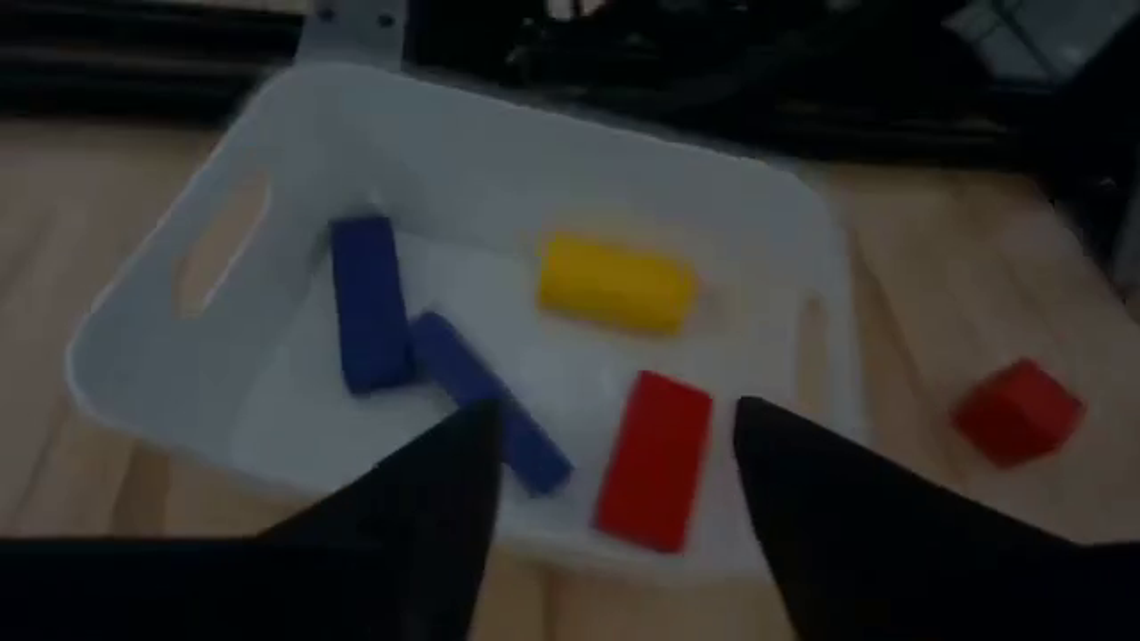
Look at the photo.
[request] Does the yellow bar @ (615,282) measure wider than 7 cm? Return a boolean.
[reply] False
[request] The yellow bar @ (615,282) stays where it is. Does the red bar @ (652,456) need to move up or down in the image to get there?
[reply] Up
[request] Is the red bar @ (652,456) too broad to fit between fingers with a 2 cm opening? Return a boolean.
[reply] True
